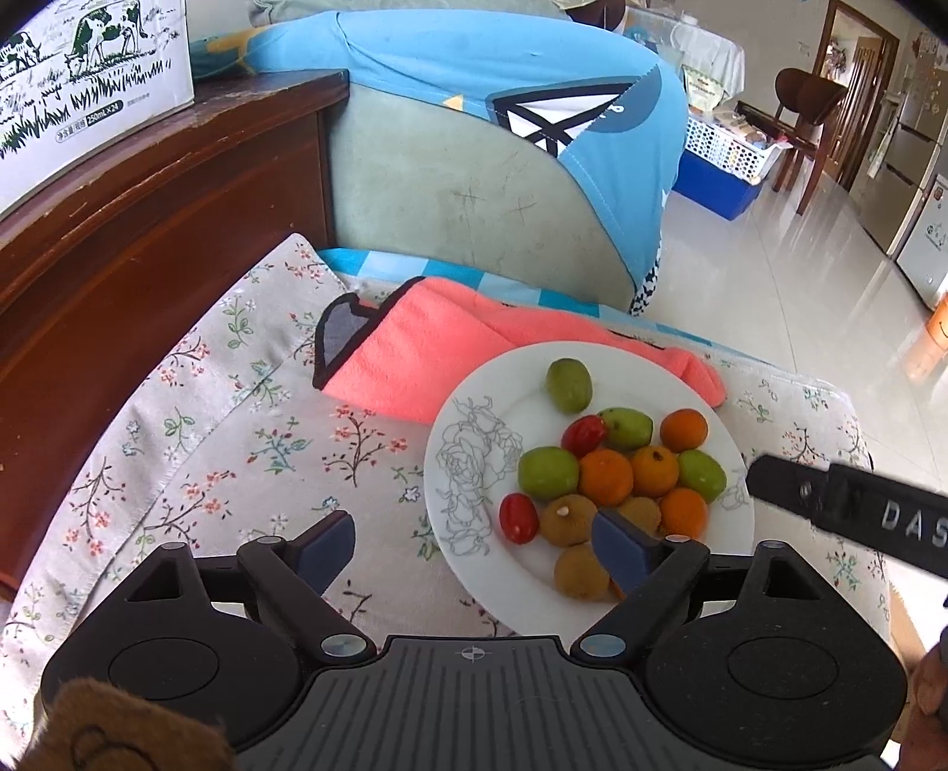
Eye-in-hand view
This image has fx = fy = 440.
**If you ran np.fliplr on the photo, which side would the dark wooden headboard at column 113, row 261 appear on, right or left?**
right

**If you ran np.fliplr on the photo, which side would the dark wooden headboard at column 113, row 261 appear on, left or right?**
right

